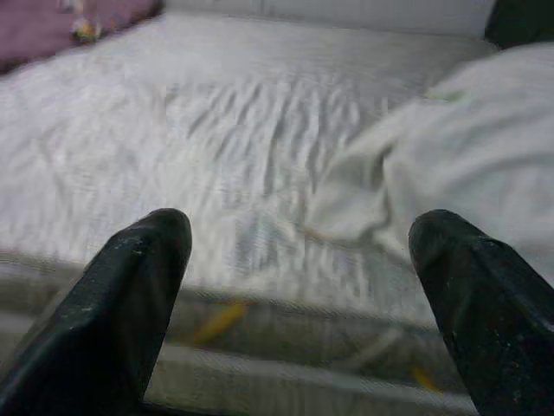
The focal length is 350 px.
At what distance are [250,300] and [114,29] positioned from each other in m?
1.068

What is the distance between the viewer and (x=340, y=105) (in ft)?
2.301

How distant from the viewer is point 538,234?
272 millimetres

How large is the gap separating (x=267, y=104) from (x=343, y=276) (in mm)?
431

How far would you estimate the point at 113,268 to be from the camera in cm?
6.5

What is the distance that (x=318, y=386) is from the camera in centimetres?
34.1

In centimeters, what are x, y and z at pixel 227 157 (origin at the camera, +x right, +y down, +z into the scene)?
(-7.5, -7.2, 51.7)

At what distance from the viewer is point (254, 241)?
1.244 feet

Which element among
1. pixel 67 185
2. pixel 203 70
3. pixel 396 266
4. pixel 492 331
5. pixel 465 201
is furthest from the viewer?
pixel 203 70

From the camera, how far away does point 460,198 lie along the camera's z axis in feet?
1.010

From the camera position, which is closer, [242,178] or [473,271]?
[473,271]

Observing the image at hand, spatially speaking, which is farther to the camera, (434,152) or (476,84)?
(476,84)

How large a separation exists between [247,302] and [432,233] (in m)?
0.257

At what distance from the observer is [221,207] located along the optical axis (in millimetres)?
423

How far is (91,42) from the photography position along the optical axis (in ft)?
3.171

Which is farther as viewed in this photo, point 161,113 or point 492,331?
point 161,113

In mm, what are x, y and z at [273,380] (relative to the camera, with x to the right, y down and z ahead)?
(-4, 172, 348)

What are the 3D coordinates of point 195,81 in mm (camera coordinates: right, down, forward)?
(-180, -273, 766)

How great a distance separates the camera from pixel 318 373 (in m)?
0.329

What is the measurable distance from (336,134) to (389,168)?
0.850 ft

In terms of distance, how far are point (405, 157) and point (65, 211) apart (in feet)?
1.237

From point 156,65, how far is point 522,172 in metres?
0.802

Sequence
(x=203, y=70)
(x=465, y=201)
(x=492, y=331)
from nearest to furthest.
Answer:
(x=492, y=331) → (x=465, y=201) → (x=203, y=70)
